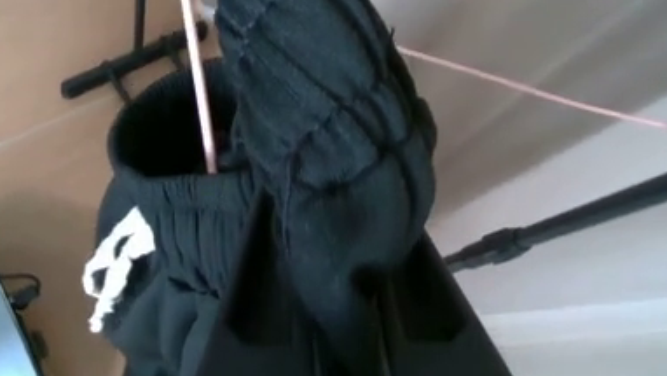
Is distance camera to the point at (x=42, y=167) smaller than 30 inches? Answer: No.
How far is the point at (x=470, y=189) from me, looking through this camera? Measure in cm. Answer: Around 108.3 centimetres.
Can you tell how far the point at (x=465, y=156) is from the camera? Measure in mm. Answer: About 1047 millimetres from the camera.
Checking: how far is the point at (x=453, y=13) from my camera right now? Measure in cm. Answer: Around 86.9 centimetres.
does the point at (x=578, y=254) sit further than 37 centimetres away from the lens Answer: Yes.
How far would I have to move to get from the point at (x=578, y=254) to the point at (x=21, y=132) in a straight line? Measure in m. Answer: Close to 1.160 metres.
